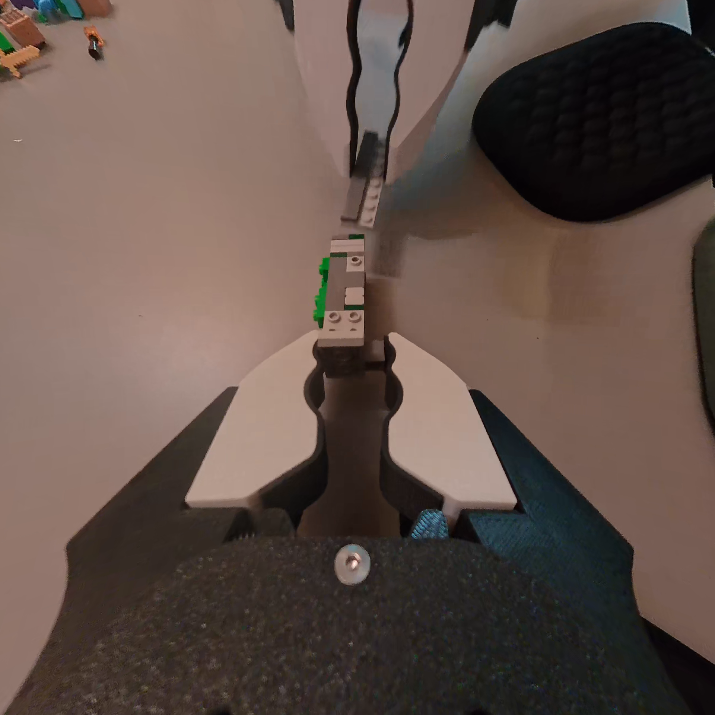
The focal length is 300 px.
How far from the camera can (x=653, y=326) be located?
0.168m

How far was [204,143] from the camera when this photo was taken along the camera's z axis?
20.3cm

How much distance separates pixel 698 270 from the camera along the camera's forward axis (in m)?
0.175

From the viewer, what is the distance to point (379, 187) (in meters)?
0.156

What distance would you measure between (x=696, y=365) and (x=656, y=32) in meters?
0.241

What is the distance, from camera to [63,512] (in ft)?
0.447

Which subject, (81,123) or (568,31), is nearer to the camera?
(81,123)

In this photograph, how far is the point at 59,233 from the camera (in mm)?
180

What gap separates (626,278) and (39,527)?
0.328 metres

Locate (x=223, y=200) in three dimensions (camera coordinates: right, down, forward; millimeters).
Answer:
(-85, -99, 190)

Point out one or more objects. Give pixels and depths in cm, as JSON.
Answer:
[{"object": "grey table", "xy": [155, 270], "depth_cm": 17.4}, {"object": "plate", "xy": [365, 197], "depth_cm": 15.4}, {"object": "black chair seat", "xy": [596, 123], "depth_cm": 18.6}]

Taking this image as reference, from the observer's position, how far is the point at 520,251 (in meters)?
0.181

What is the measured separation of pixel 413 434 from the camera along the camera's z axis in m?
0.078

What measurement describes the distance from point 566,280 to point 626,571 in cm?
14.5

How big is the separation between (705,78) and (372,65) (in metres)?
0.225

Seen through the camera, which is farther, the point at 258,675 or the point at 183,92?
the point at 183,92

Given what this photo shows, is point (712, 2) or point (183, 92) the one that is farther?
point (712, 2)

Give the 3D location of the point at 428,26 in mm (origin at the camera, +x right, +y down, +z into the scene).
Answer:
(26, -123, 112)
